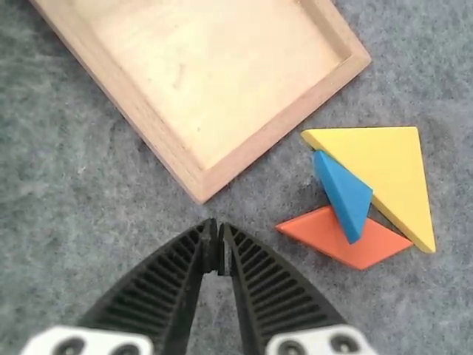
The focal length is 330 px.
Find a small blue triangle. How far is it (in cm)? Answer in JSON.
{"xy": [344, 196], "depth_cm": 15.8}
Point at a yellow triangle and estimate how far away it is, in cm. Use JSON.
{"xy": [387, 174], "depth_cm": 17.4}
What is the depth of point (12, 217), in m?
0.132
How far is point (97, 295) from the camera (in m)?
0.137
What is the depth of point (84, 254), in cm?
13.7
